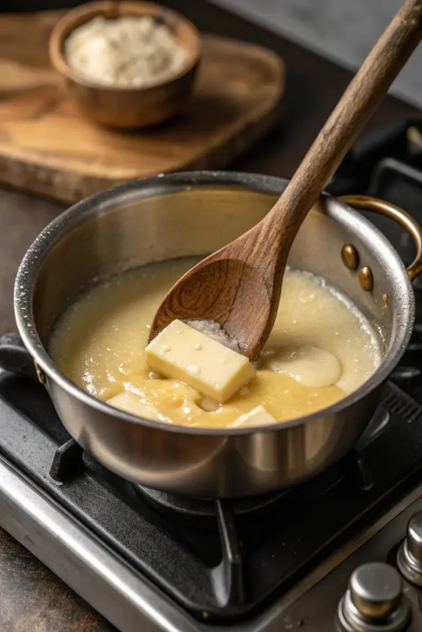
As the crow flies, the flour at pixel (124, 51) to the butter pat at pixel (198, 362) is 29.9 cm.
Between the surface at (279, 509) and the flour at pixel (124, 51), the one closer to the camera is the surface at (279, 509).
In the real scene, the surface at (155, 19) and the saucepan rim at pixel (172, 187) are separated by 24.9 cm, point to point.
Along the camera's viewing axis, the butter pat at pixel (198, 362) is 65.3 cm out.
